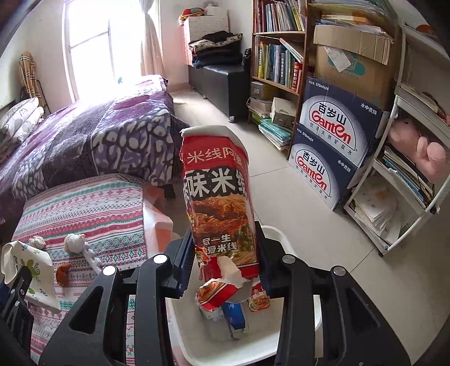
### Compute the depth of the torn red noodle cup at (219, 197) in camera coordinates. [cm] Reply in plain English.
The distance between the lens and the torn red noodle cup at (219, 197) is 8.6 cm.

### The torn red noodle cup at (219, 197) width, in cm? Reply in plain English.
The torn red noodle cup at (219, 197) is roughly 3.4 cm across.

